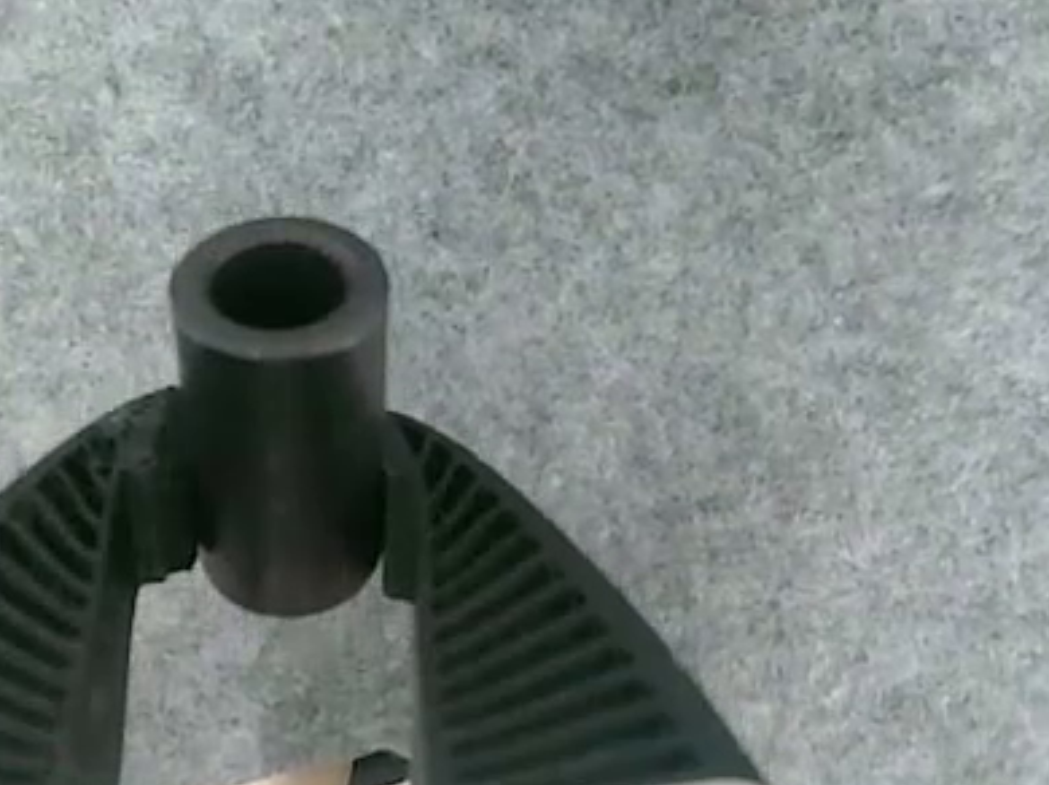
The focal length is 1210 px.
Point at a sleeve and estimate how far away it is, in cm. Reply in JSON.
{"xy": [278, 404], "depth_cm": 11.2}
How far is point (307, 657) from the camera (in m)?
0.262
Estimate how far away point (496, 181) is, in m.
0.251
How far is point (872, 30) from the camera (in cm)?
24.7
